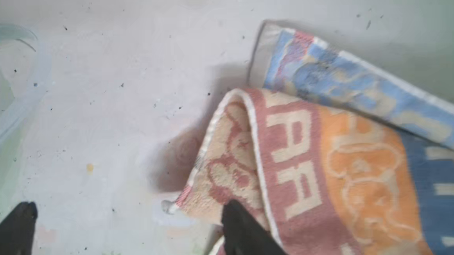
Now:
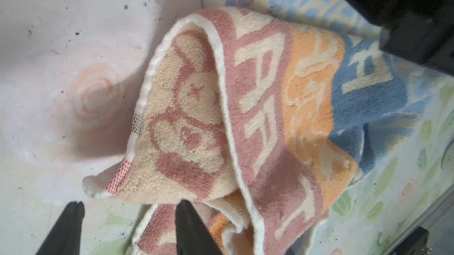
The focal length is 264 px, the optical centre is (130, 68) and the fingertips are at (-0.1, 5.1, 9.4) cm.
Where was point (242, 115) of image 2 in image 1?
[273, 163]
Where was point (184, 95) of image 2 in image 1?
[234, 147]
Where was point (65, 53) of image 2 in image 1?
[172, 118]
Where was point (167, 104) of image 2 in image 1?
[222, 152]
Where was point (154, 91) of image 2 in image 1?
[213, 142]
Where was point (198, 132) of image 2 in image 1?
[247, 174]
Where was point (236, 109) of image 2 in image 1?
[268, 157]
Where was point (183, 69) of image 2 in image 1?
[233, 128]
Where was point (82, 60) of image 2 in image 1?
[182, 124]
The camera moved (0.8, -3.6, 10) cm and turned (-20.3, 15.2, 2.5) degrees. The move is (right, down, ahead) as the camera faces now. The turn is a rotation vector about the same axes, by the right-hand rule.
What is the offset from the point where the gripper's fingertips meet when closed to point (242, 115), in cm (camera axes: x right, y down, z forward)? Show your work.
Match in image 1: (273, 163)
Lens distortion: small, but non-square pixels can throw off triangulation
Depth by eye ≈ 15.0 cm
Right of the camera ≈ 6.4 cm
Down from the camera ≈ 2.5 cm
From the fingertips = (right, down, depth) - fingertips = (6.4, 2.5, 15.0) - (-0.1, 5.1, 9.4) = (6.5, -2.6, 5.6) cm
Between the fingers? no
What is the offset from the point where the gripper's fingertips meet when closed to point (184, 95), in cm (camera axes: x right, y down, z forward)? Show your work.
Match in image 1: (234, 147)
Lens distortion: small, but non-square pixels can throw off triangulation
Depth by eye ≈ 14.7 cm
Right of the camera = (x - centre x) * depth / focal length = (184 - 130) * 14.7 / 264 = 3.0 cm
Down from the camera = (y - centre y) * depth / focal length = (95 - 68) * 14.7 / 264 = 1.5 cm
From the fingertips = (right, down, depth) - fingertips = (3.0, 1.5, 14.7) - (-0.1, 5.1, 9.4) = (3.1, -3.6, 5.3) cm
Between the fingers? no
